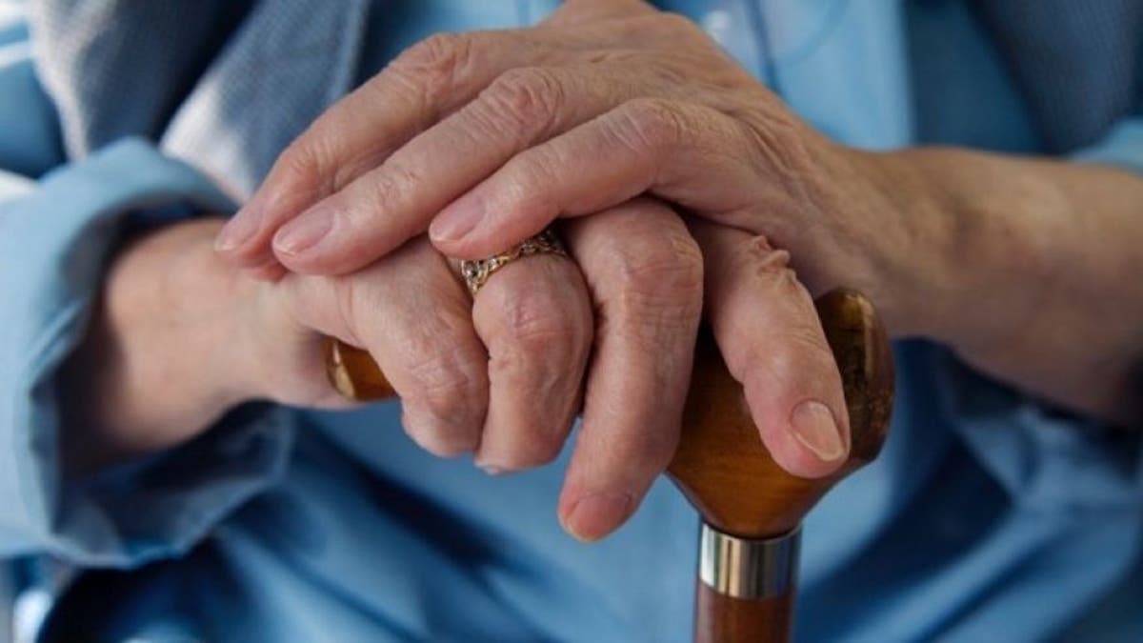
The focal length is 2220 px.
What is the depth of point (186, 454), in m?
0.573
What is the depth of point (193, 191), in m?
0.551
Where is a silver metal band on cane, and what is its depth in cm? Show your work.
Position in the image: (748, 563)
Opposite edges: (698, 561), (796, 567)
Size in pixels = √((796 − 698)² + (567 − 561)²) = 98 px
Real size ≈ 2.0 cm
Depth = focal length × real size / size in pixels = 2220 × 2.0 / 98 = 45.3 cm
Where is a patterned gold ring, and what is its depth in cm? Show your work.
Position in the image: (505, 257)
Opposite edges: (463, 278), (558, 237)
Size in pixels = √((558 − 463)² + (278 − 237)²) = 103 px
Real size ≈ 2.0 cm
Depth = focal length × real size / size in pixels = 2220 × 2.0 / 103 = 43.1 cm
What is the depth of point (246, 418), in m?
0.565
